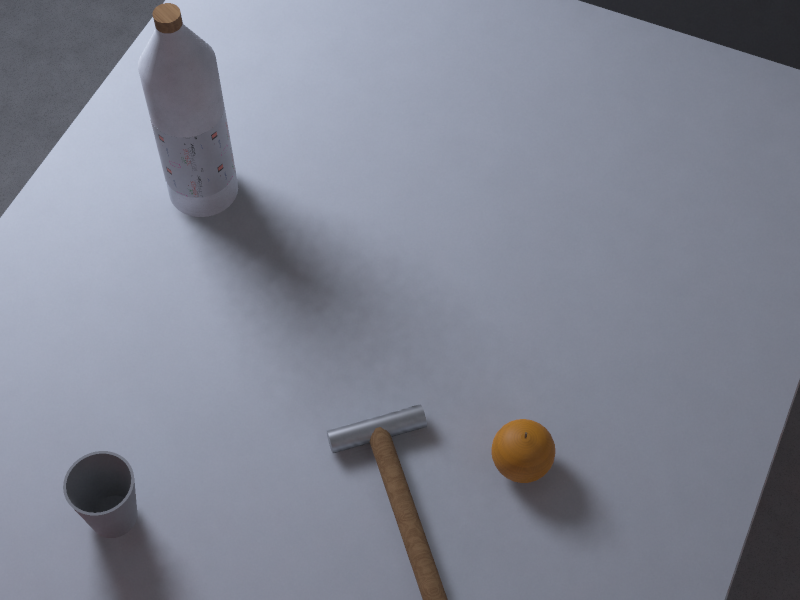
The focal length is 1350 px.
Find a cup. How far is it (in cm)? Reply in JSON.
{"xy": [102, 492], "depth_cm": 147.7}
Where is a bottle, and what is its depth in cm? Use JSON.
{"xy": [188, 116], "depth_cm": 153.7}
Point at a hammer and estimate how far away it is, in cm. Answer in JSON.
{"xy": [396, 485], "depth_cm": 146.9}
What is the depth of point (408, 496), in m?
1.46
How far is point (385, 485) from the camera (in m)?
1.48
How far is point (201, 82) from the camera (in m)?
1.51
